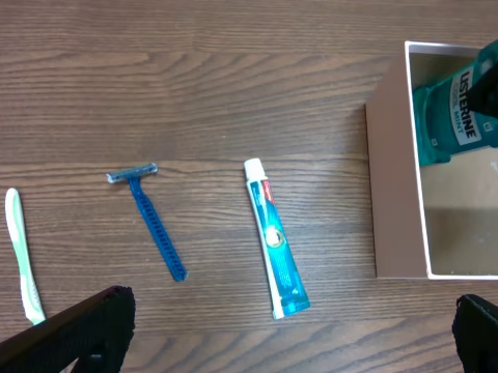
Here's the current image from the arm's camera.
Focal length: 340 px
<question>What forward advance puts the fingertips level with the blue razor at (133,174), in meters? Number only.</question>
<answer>0.208</answer>
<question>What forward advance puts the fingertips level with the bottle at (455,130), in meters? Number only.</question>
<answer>0.187</answer>
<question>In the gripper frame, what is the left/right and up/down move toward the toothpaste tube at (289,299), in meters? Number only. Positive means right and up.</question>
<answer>-0.002, -0.147</answer>
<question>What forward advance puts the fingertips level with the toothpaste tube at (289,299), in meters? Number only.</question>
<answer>0.151</answer>
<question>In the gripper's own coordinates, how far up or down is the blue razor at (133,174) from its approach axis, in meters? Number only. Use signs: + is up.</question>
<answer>-0.052</answer>
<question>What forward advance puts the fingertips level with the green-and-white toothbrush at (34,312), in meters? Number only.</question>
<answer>0.129</answer>
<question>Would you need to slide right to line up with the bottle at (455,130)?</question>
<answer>Yes</answer>
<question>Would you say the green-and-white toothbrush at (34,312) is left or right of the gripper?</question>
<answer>left</answer>
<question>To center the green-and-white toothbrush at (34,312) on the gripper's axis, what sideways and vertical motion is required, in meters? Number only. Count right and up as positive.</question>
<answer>-0.211, -0.141</answer>
